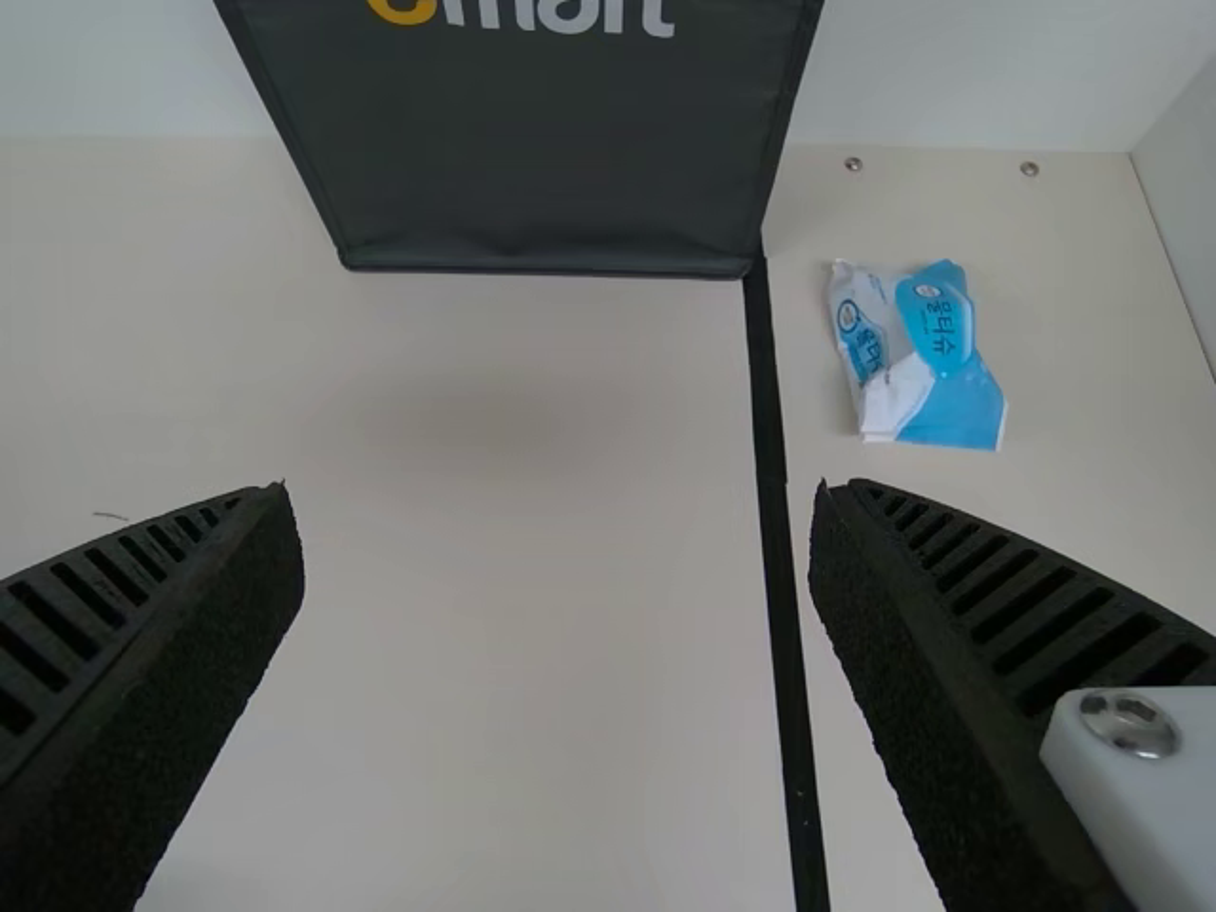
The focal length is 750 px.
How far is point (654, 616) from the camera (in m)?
0.43
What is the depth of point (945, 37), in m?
0.52
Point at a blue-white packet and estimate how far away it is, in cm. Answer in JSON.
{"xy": [922, 384], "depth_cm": 45.0}
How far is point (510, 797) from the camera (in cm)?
39.3
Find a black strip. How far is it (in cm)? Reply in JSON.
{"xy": [762, 350], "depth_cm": 51.5}
